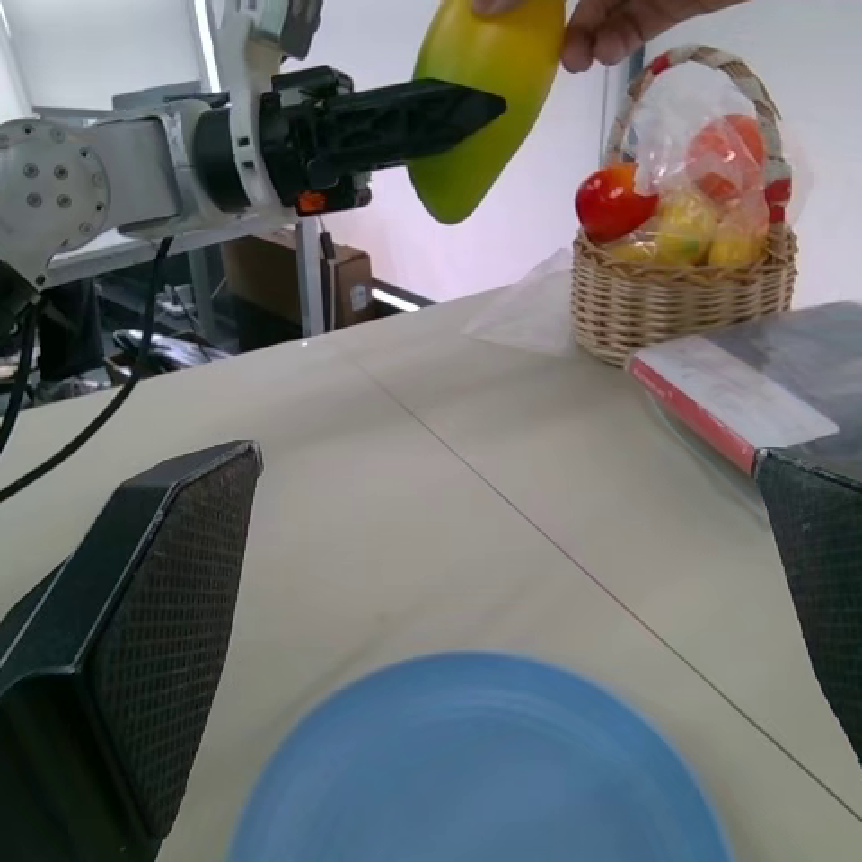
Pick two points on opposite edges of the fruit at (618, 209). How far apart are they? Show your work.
Actual size: about 6.4 cm
Endpoints: (599, 171), (630, 232)
Size in pixels = sqrt((630 - 599)^2 + (232 - 171)^2) = 68 px
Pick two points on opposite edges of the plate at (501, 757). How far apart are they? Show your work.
Actual size: about 17.7 cm
Endpoints: (272, 757), (681, 757)
Size in pixels = 681 - 272 = 409 px
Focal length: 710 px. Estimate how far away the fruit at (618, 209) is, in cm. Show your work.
Distance = focal length * actual size / size in pixels = 710 * 6.4 / 68 = 66.8 cm
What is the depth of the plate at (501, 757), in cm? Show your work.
Distance = focal length * actual size / size in pixels = 710 * 17.7 / 409 = 30.7 cm
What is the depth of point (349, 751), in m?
0.329
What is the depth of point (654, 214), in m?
0.626
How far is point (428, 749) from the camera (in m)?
0.329
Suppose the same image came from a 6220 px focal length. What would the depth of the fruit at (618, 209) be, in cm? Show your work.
Distance = focal length * actual size / size in pixels = 6220 * 6.4 / 68 = 585.4 cm
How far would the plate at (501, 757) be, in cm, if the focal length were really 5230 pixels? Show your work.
Distance = focal length * actual size / size in pixels = 5230 * 17.7 / 409 = 226.3 cm
